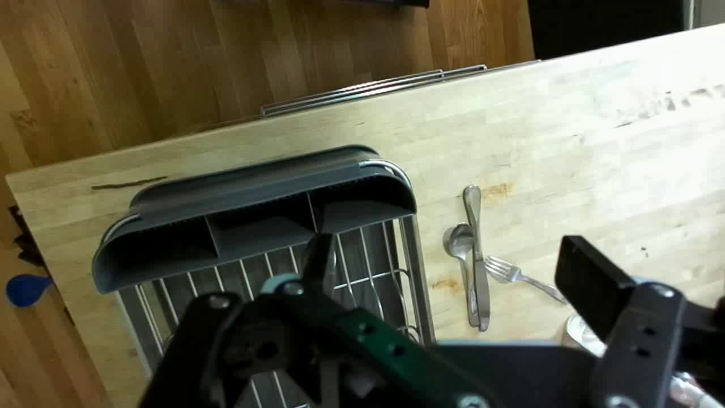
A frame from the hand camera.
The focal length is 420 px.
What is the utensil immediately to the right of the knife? A metal fork.
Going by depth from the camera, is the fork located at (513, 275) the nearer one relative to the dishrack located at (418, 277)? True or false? False.
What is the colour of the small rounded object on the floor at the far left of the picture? The object is blue.
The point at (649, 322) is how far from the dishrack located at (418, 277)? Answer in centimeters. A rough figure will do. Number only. 40
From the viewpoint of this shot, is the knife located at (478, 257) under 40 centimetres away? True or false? False.
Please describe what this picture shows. The picture shows a light wooden countertop holding a dish rack and several pieces of metal cutlery, viewed from above with black gripper parts in the foreground.
